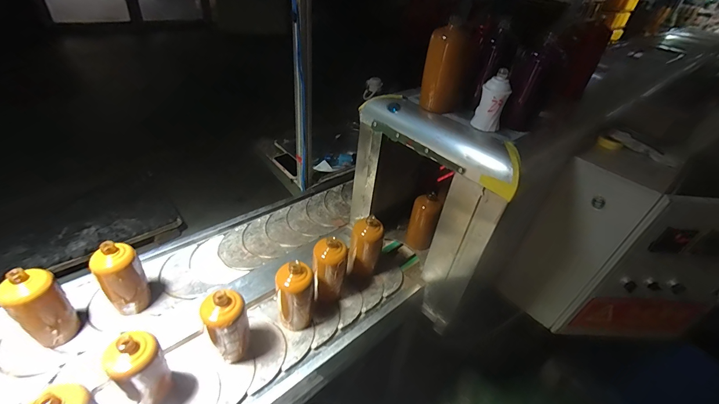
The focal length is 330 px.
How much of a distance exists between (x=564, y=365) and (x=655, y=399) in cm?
27.2

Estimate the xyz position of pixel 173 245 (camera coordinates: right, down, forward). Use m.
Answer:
(-0.526, 0.122, 0.945)

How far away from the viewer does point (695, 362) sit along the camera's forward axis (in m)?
1.120

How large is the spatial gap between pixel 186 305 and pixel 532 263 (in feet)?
3.002

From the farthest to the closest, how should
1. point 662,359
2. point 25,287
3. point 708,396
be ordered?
point 662,359 → point 708,396 → point 25,287

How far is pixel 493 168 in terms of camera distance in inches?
25.05

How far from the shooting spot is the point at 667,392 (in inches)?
44.86

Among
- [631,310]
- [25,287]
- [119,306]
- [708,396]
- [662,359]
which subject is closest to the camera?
[25,287]

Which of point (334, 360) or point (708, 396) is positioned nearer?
point (334, 360)

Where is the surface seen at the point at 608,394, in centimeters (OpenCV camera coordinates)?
(91.5, 70.8, 122.9)

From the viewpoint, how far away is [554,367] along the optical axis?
133.1 cm

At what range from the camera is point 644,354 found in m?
1.210

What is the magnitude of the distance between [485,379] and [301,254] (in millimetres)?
988

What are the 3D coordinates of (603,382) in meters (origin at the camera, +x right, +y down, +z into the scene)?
(0.912, 0.676, 1.249)

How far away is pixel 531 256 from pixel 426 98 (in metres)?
0.541

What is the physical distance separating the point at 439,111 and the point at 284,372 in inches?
26.28

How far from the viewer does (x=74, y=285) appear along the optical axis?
0.794 metres

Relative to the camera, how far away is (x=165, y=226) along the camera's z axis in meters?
1.682

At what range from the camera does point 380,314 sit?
0.826 m

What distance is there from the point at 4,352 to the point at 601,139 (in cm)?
139.6

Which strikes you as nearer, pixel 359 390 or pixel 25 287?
pixel 25 287

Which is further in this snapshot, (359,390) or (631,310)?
(359,390)

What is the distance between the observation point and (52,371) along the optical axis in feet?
2.145
